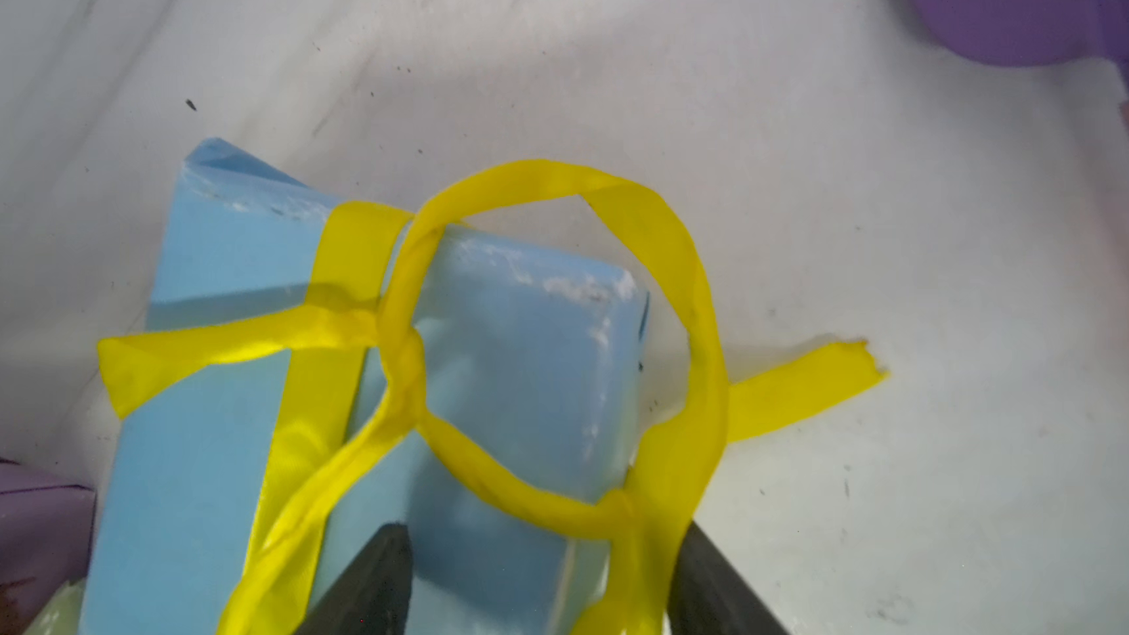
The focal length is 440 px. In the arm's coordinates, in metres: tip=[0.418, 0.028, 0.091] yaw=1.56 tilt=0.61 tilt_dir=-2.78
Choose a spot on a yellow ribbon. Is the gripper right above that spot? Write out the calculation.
Yellow ribbon: pixel (641, 517)
Where the gripper would land: (533, 545)
Error right in the picture: about 0.023 m
Error up in the picture: about 0.008 m
Picture right, in the arm's axes = (cos(yaw), sin(yaw)) = (cos(1.56), sin(1.56)) = (0.011, 1.000)
Picture up, in the arm's axes = (-sin(yaw), cos(yaw)) = (-1.000, 0.011)
Move = error right * picture right + error up * picture up = 0.023 * (0.011, 1.000) + 0.008 * (-1.000, 0.011) = (-0.008, 0.023) m
Goal = tip + move = (0.418, 0.028) + (-0.008, 0.023) = (0.410, 0.051) m
Distance to move = sqrt((-0.008)^2 + 0.023^2) = 0.024 m
Lined up (within 0.02 m)? 0.024 >= 0.02, so no
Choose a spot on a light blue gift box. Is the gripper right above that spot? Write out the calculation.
Light blue gift box: pixel (532, 316)
Where the gripper would land: (533, 545)
Error right in the picture: about 0.001 m
Error up in the picture: about 0.046 m
Picture right, in the arm's axes = (cos(yaw), sin(yaw)) = (cos(1.56), sin(1.56)) = (0.011, 1.000)
Picture up, in the arm's axes = (-sin(yaw), cos(yaw)) = (-1.000, 0.011)
Move = error right * picture right + error up * picture up = 0.001 * (0.011, 1.000) + 0.046 * (-1.000, 0.011) = (-0.046, 0.002) m
Goal = tip + move = (0.418, 0.028) + (-0.046, 0.002) = (0.372, 0.030) m
Distance to move = sqrt((-0.046)^2 + 0.002^2) = 0.046 m
Lined up (within 0.02 m)? 0.046 >= 0.02, so no
